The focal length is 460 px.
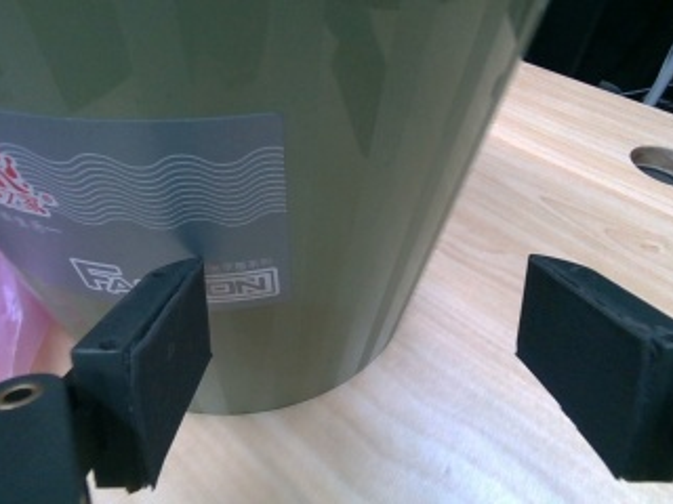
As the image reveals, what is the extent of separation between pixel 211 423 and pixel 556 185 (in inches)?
9.46

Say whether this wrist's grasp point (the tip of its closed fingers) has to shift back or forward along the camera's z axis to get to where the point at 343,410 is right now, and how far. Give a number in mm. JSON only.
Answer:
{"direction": "forward", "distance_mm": 60}

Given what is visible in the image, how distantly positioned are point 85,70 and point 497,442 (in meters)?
0.171

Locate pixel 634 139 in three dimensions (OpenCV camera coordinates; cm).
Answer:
(21.3, -8.1, 33.1)

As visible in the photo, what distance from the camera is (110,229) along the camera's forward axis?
0.083 m

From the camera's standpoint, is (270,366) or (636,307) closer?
(636,307)

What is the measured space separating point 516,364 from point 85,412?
173 millimetres

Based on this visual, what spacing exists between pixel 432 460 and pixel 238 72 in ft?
0.472

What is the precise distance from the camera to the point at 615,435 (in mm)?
73

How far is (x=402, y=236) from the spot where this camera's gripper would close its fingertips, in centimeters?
2.1

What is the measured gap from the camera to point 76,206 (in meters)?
0.089

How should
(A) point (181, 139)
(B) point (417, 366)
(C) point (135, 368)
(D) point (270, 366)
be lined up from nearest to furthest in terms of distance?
(C) point (135, 368) → (A) point (181, 139) → (D) point (270, 366) → (B) point (417, 366)

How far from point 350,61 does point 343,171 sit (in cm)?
2.4

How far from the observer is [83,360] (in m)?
0.060

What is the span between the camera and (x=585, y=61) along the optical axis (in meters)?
1.567

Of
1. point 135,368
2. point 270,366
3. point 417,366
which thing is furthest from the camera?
point 417,366

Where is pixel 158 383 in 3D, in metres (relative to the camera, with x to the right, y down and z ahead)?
(-0.027, 0.020, 0.068)

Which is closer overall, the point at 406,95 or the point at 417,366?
the point at 406,95

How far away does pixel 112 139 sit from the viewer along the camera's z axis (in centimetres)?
8.3

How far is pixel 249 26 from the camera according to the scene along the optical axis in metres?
0.071

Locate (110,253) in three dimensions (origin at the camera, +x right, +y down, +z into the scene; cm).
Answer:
(-4.4, 0.0, 8.7)

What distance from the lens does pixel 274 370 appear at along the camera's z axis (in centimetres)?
14.8

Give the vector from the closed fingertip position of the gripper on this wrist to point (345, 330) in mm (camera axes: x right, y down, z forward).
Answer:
(-3, 19, 35)

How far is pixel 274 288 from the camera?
118 mm

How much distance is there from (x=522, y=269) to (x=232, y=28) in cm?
20.0

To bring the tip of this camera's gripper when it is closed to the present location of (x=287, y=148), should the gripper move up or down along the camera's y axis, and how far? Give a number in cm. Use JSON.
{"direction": "up", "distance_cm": 2.7}

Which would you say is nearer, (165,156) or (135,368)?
(135,368)
